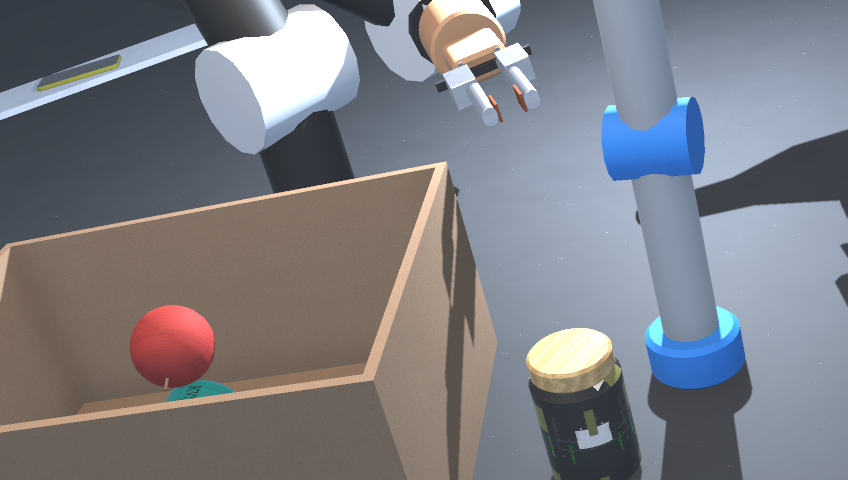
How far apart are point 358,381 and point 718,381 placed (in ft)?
1.031

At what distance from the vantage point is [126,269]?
3.311ft

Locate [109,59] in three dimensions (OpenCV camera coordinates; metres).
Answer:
(-0.599, -0.344, 2.242)

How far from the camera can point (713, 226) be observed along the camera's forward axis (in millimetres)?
1072

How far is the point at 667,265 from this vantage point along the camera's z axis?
83.0 centimetres

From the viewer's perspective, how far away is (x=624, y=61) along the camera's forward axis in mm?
765

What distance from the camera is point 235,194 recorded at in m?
1.474

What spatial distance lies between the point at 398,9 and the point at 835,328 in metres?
0.520

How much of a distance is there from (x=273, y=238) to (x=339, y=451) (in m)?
0.317

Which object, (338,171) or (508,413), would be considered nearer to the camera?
(508,413)

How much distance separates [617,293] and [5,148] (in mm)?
1292

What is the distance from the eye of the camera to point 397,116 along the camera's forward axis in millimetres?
1572

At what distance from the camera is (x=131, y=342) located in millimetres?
889

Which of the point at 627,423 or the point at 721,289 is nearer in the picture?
the point at 627,423

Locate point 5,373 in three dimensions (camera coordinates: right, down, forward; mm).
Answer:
(-349, 111, 981)

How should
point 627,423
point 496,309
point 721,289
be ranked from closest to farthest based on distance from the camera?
1. point 627,423
2. point 721,289
3. point 496,309

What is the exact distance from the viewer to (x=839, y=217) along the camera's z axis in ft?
3.366

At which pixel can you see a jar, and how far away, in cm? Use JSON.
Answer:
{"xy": [583, 406], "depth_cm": 75.2}
